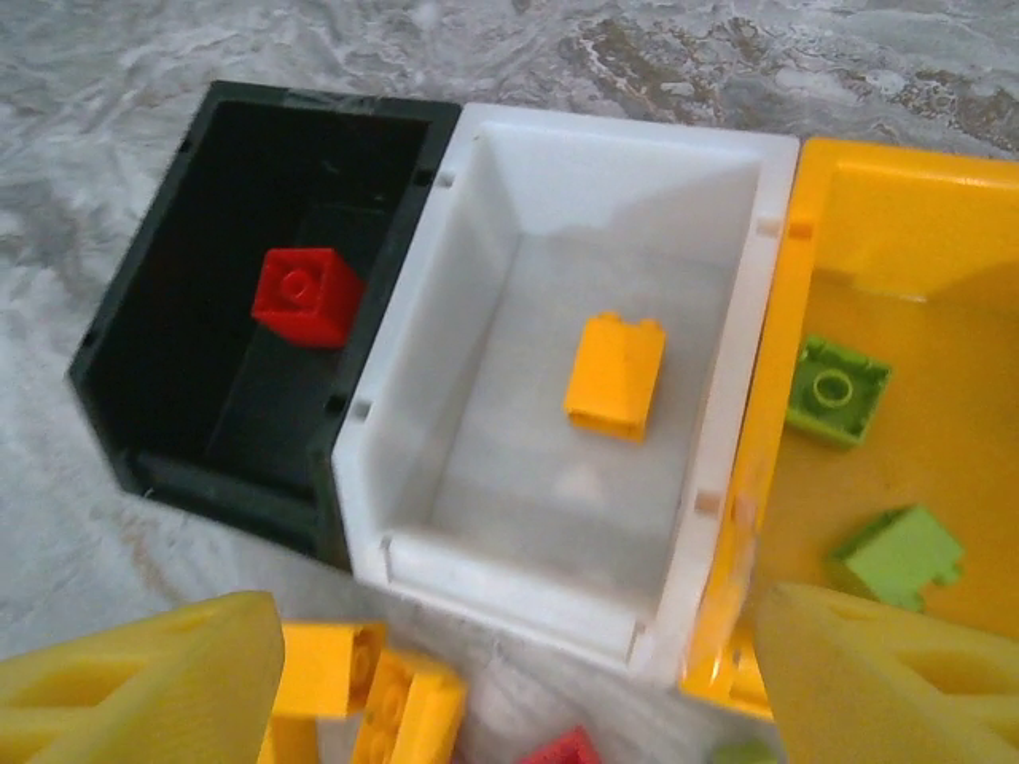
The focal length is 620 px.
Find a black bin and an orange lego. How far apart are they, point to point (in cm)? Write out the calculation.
Black bin: pixel (191, 319), depth ≈ 27.5 cm
Orange lego: pixel (615, 376), depth ≈ 23.5 cm
Difference in the image plane ≈ 18.3 cm
Depth difference = 27.5 − 23.5 = 4.0 cm
Distance = √(difference in the image plane² + depth difference²) = √(18.3² + 4.0²) = 18.7 cm
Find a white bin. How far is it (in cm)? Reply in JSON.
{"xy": [526, 478], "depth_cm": 26.4}
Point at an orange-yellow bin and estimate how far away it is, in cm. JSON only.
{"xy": [940, 446], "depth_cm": 23.2}
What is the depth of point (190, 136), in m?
0.261
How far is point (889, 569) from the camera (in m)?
0.196
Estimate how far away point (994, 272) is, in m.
0.219
